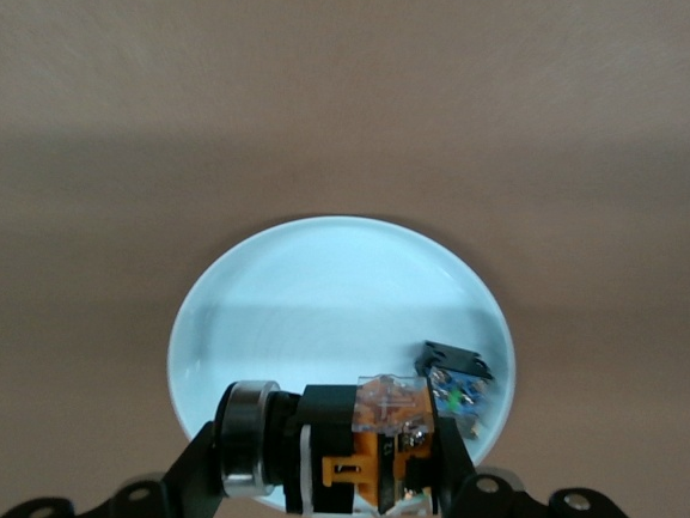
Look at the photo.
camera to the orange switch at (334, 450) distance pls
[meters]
about 0.129 m
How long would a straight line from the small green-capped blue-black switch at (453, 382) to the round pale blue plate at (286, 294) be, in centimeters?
about 9.7 cm
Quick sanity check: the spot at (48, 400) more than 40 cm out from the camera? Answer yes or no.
no
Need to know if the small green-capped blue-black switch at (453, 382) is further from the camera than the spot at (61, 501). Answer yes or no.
yes
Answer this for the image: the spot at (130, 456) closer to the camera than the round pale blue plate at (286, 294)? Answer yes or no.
no
